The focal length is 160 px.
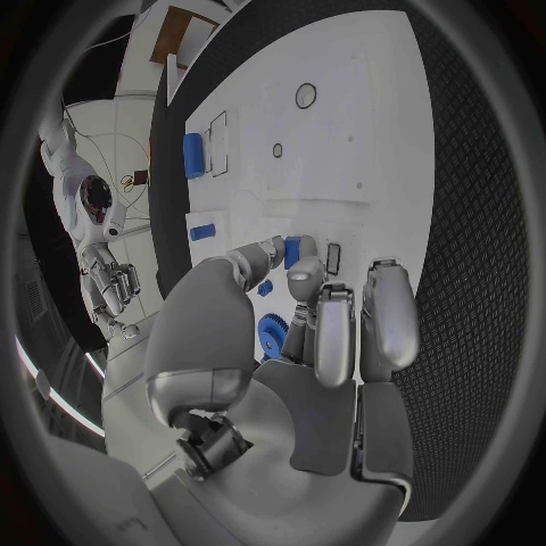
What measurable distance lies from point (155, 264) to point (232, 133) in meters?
1.765

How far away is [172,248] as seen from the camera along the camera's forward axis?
1.491 feet

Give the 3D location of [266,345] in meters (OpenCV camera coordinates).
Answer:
(-0.012, 0.075, 0.193)

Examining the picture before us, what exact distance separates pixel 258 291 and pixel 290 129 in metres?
0.142

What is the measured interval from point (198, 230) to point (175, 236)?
0.938 ft

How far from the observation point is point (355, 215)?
110 mm

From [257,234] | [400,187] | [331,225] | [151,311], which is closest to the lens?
[400,187]

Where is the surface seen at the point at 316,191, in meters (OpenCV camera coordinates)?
(0.034, -0.055, 0.119)

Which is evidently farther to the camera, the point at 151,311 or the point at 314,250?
the point at 151,311

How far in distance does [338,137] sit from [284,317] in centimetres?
16.0

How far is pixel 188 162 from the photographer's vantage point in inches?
7.77

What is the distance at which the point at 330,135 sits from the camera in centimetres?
9.9

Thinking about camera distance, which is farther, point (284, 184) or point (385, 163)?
point (284, 184)

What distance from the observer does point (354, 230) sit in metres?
0.111

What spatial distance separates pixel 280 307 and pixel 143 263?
1790 millimetres

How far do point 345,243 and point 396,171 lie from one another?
61 mm

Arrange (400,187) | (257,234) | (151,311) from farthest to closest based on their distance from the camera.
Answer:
(151,311), (257,234), (400,187)

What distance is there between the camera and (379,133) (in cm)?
7.9

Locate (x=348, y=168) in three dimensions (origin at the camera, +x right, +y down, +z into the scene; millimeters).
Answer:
(55, -64, 99)

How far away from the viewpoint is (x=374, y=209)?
3.88 inches

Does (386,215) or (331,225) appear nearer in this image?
(386,215)

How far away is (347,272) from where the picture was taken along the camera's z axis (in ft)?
0.398

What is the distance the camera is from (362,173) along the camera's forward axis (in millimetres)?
93
